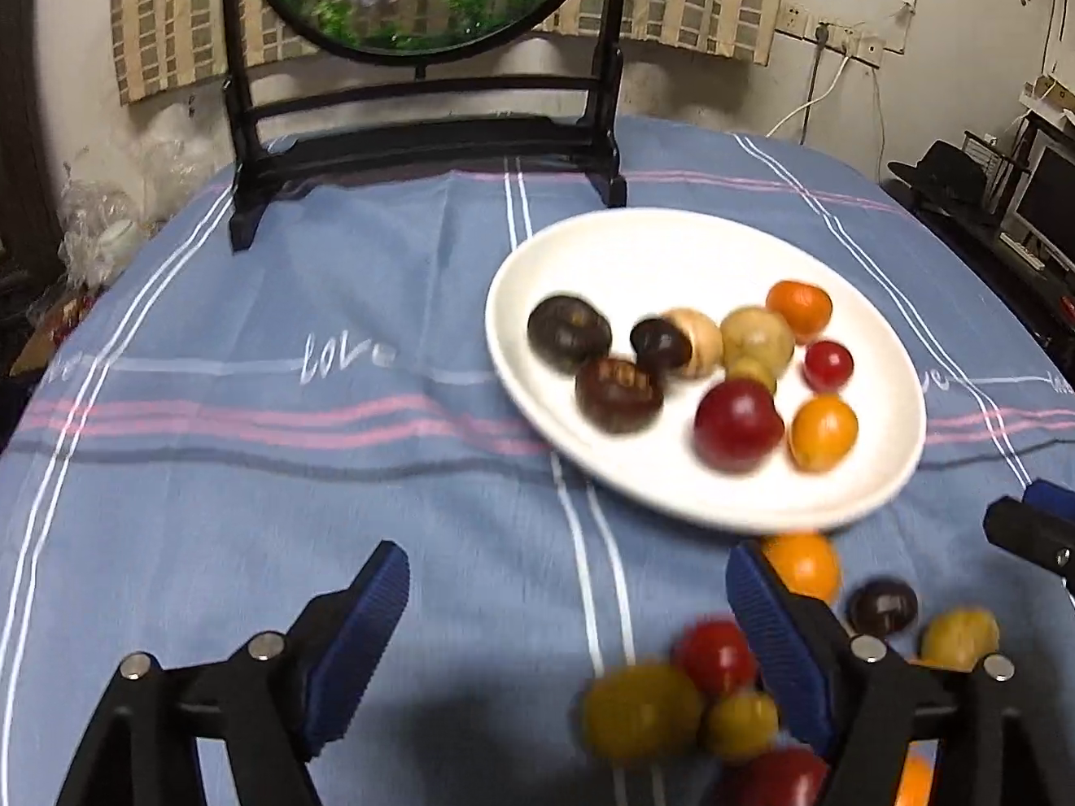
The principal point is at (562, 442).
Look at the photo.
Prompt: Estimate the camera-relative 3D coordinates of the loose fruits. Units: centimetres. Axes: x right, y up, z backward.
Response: [5.2, -8.3, -15.1]

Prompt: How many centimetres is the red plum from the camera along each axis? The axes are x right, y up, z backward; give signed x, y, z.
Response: [7.4, -0.5, -20.6]

